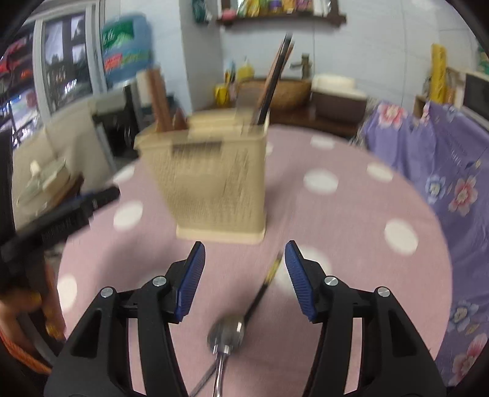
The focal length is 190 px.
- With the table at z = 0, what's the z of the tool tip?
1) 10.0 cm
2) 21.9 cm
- 1) 10.0 cm
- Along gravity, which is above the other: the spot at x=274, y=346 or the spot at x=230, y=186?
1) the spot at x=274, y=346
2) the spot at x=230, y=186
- 2) the spot at x=230, y=186
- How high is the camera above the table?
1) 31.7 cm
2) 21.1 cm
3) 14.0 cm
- 2) 21.1 cm
